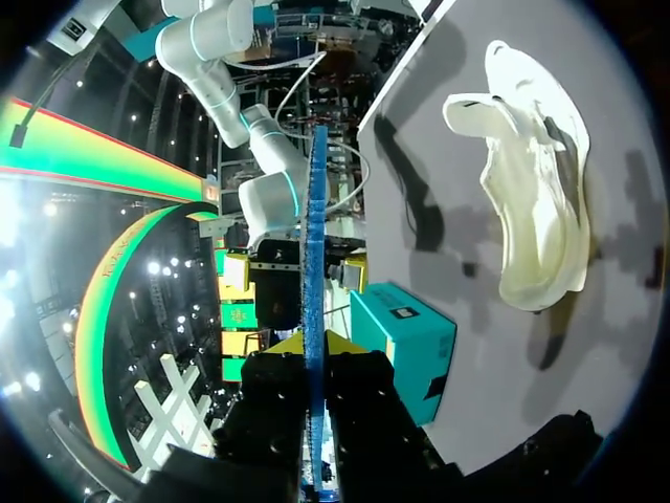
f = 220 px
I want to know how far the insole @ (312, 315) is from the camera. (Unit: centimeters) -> 7.8 centimeters
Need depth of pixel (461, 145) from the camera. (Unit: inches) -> 12.0 inches
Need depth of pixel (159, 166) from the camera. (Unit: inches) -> 143.2 inches
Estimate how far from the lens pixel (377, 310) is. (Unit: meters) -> 0.490 meters
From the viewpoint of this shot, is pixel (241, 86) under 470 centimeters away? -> yes
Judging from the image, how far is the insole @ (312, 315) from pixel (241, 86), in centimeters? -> 290.3 centimeters
